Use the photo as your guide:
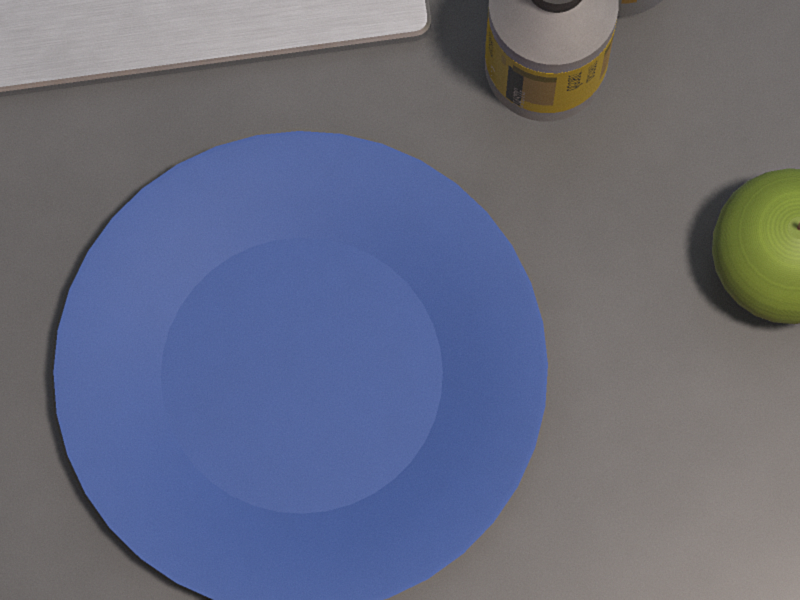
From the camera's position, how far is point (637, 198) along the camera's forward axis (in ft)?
5.070

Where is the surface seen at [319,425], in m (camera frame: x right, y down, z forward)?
(-0.040, 0.063, 1.515)

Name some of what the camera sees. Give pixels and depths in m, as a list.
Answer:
- plate (300, 370): 1.521 m

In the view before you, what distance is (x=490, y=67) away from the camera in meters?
1.531

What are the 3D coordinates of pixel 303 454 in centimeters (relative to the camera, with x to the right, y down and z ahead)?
(-4.8, 7.8, 151.1)

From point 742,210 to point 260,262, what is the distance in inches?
9.71

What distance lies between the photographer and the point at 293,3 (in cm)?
155.8

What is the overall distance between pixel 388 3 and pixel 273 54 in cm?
6.5

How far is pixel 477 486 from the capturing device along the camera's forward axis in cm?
149.6

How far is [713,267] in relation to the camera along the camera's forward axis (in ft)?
5.042

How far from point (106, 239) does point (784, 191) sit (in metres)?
0.341

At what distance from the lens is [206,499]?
1.503 m

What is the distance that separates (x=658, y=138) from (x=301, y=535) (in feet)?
0.907

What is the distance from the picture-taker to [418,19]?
5.105 feet

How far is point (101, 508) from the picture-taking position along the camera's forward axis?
4.892 feet
